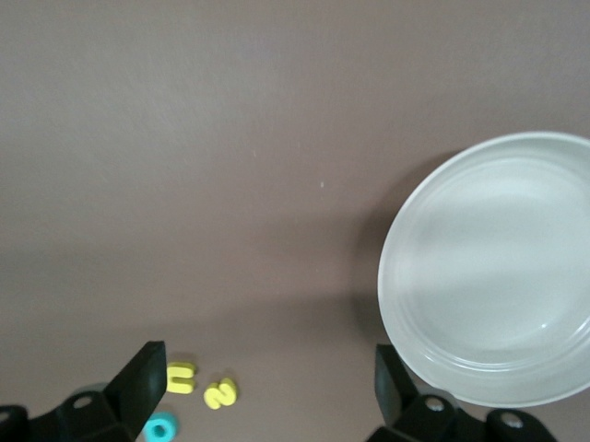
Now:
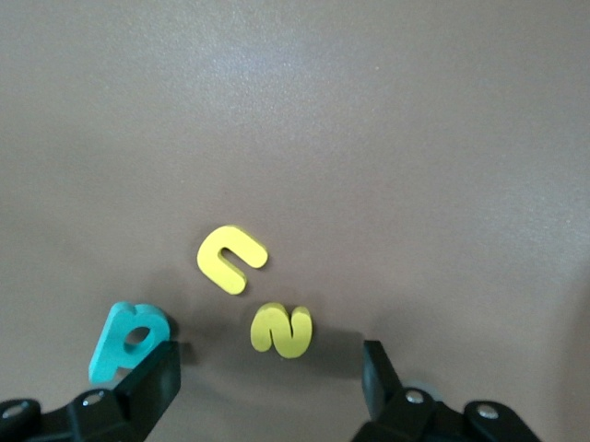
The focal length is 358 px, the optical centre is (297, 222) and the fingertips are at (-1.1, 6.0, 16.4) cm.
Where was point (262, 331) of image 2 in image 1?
[211, 401]
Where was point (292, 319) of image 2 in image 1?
[220, 388]
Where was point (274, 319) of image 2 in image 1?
[212, 393]
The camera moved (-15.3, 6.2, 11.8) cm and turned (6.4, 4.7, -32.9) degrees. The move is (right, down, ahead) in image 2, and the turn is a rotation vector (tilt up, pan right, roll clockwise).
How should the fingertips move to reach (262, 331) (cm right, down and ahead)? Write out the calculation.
Match in image 1: (211, 401)
Lens distortion: small
Corrected for the turn = (211, 401) rotated by (-6.4, -4.7, 32.9) degrees = (71, 366)
Disparity in x = 71 - 262 = -191 px
Pixels from centre = 71 - 297 = -226 px
Depth = (focal length × move right - pixels from centre × move ahead) / disparity = (358 × (-15.3) - (-226) × 11.8) / (-191) = (-5477.4 - (-2666.8)) / (-191) = -2810.6 / (-191) = 14.7 cm
Right of the camera = (x - centre x) × depth / focal length = (262 - 297) × 14.7 / 358 = -1.4 cm
Down from the camera = (y - centre y) × depth / focal length = (331 - 222) × 14.7 / 358 = 4.5 cm
From the fingertips = (right, down, depth) - fingertips = (-1.4, 4.5, 14.7) - (-1.1, 6.0, 16.4) = (-0.3, -1.5, -1.7) cm
Would the fingertips close on that exact spot? maybe
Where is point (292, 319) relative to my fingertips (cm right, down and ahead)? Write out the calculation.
Match in image 1: (220, 388)
Lens distortion: small
Corrected for the turn = (220, 388) rotated by (-6.4, -4.7, 32.9) degrees = (88, 359)
Disparity in x = 88 - 292 = -204 px
Pixels from centre = 88 - 297 = -209 px
Depth = (focal length × move right - pixels from centre × move ahead) / disparity = (358 × (-15.3) - (-209) × 11.8) / (-204) = (-5477.4 - (-2466.2)) / (-204) = -3011.2 / (-204) = 14.8 cm
Right of the camera = (x - centre x) × depth / focal length = (292 - 297) × 14.8 / 358 = -0.2 cm
Down from the camera = (y - centre y) × depth / focal length = (319 - 222) × 14.8 / 358 = 4.0 cm
From the fingertips = (right, down, depth) - fingertips = (-0.2, 4.0, 14.8) - (-1.1, 6.0, 16.4) = (0.9, -2.0, -1.6) cm
Would the fingertips close on that exact spot? no
